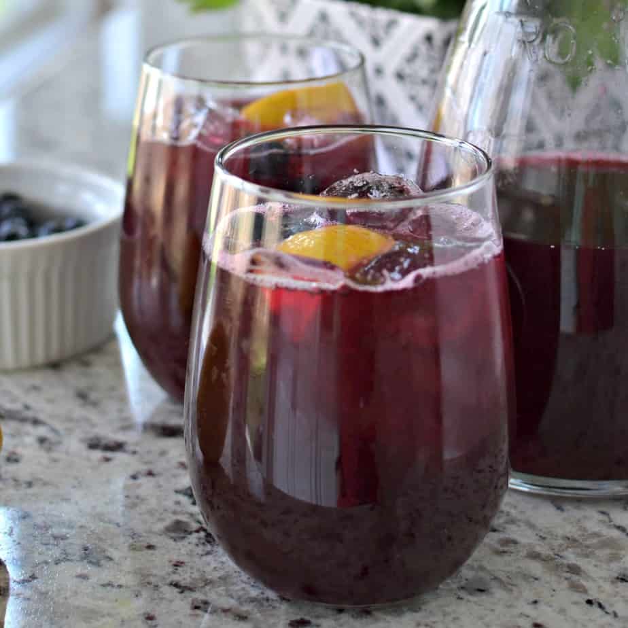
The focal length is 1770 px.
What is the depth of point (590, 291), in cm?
51.1
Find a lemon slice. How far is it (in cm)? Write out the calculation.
Position in the image: (302, 105)
Endpoints: (240, 113), (352, 98)
Size in pixels = sqrt((352 - 240)**2 + (113 - 98)**2) = 113 px
Real size ~ 3.6 cm
Depth = focal length * real size / size in pixels = 1770 * 3.6 / 113 = 56.4 cm
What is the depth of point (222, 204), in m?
0.464
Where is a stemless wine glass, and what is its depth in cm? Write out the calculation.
Position in the image: (351, 360)
Endpoints: (344, 601), (354, 126)
Size in pixels = sqrt((354 - 344)**2 + (601 - 126)**2) = 475 px
Real size ~ 12.3 cm
Depth = focal length * real size / size in pixels = 1770 * 12.3 / 475 = 45.8 cm
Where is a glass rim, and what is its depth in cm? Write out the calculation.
Position in the image: (342, 200)
Endpoints: (214, 165), (491, 167)
Size in pixels = sqrt((491 - 214)**2 + (167 - 165)**2) = 277 px
Real size ~ 7.2 cm
Depth = focal length * real size / size in pixels = 1770 * 7.2 / 277 = 46.0 cm
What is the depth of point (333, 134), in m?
0.496
